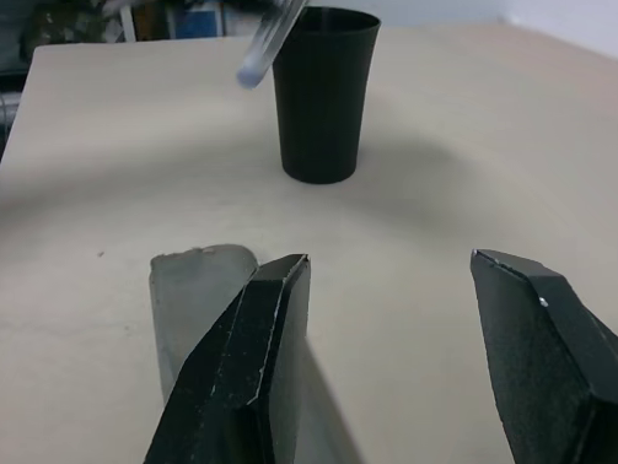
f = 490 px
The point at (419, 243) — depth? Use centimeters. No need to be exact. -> 30 cm
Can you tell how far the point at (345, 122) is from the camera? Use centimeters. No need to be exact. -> 33 cm
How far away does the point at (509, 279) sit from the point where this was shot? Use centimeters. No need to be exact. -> 8 cm
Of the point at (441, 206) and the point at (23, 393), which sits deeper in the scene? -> the point at (441, 206)
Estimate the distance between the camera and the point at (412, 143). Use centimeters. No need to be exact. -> 41 cm
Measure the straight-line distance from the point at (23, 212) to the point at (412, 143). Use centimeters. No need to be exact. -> 29 cm
